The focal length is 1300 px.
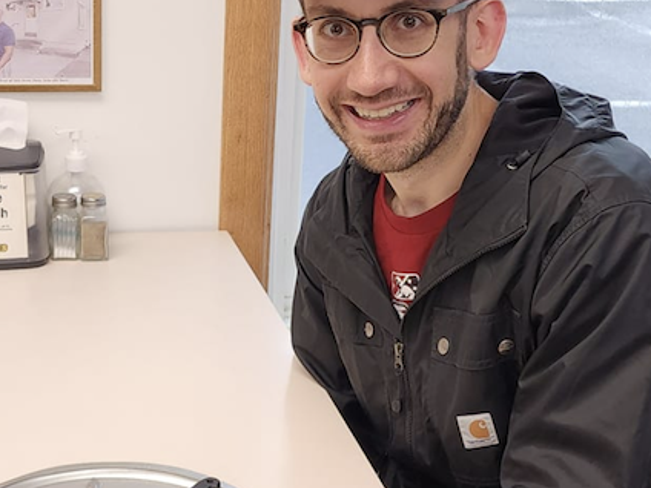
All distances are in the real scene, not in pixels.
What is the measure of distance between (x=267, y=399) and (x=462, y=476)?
0.23 meters

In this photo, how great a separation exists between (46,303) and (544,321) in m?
0.71

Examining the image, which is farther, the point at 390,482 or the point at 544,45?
the point at 544,45

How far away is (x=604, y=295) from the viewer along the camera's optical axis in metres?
1.28

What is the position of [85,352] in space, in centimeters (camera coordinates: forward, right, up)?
(158, -29, -13)

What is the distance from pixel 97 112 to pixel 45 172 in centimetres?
12

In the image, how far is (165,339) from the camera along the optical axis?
1.63 metres

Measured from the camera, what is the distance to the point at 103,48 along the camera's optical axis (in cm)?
197

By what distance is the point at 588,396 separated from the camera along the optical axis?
1272 mm

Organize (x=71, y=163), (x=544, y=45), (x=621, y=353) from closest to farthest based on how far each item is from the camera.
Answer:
(x=621, y=353) < (x=71, y=163) < (x=544, y=45)

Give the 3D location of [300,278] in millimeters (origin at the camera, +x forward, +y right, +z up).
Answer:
(1668, -33, -44)

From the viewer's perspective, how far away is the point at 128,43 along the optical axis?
1980 mm

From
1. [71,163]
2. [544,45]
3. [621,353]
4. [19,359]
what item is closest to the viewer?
[621,353]

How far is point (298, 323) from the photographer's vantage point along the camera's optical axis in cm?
162

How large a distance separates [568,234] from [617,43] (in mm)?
1323

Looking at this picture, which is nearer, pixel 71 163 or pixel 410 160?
pixel 410 160

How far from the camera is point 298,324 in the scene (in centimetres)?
162

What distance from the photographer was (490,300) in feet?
4.51

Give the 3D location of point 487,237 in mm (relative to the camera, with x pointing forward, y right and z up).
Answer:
(1371, 166, 7)

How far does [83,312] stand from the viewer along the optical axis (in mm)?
1705

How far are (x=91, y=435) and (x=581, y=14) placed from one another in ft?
4.86

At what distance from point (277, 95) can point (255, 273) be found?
0.96ft

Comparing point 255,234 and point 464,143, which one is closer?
point 464,143
